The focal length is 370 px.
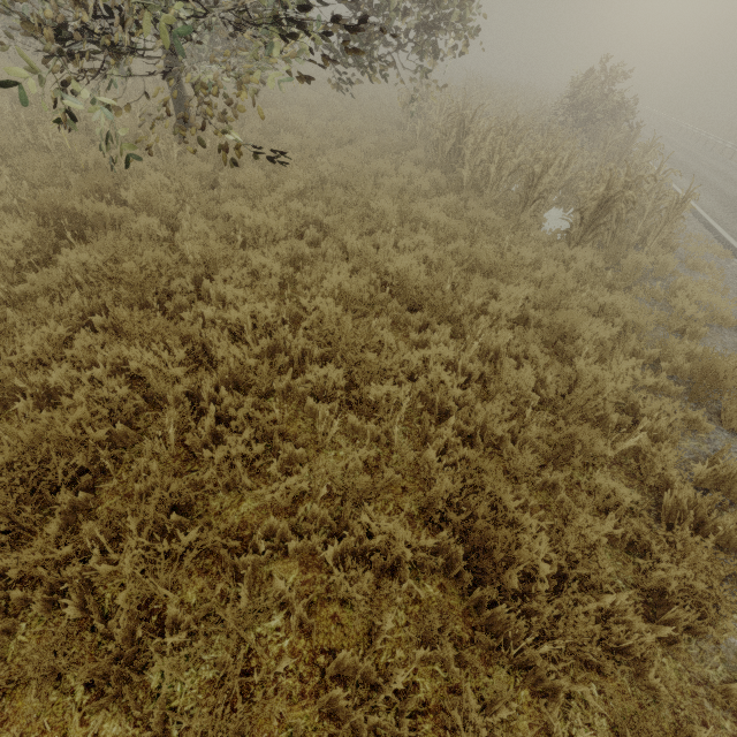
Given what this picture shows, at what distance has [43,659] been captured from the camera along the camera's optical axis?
2104 mm

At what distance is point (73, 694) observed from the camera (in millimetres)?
2229

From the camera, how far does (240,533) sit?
10.00 feet

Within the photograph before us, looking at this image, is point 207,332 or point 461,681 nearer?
point 461,681

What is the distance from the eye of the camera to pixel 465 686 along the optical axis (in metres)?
2.55

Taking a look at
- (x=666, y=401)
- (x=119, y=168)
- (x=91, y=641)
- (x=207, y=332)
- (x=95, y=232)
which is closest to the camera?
(x=91, y=641)

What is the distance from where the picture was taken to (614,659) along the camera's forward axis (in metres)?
2.81

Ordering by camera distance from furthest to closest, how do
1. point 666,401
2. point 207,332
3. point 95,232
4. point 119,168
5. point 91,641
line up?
point 119,168
point 95,232
point 666,401
point 207,332
point 91,641

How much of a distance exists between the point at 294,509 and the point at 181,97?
998 centimetres

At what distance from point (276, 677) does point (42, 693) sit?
4.35ft

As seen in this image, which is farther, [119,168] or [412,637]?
[119,168]

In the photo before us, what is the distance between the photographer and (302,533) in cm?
312

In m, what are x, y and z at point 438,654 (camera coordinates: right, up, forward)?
(0.48, -1.96, 2.52)

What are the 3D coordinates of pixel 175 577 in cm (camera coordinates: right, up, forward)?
(-140, -151, 267)

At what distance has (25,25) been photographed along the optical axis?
14.2ft

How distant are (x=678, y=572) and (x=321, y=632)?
2.75m

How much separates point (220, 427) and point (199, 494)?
0.59m

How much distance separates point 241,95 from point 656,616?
21.5ft

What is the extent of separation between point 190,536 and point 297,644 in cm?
106

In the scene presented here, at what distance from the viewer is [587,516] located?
3.23 m

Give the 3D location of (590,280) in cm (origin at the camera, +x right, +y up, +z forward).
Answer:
(423, 168, 703)

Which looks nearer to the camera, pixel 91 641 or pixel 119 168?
pixel 91 641

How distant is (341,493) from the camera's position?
3141 mm
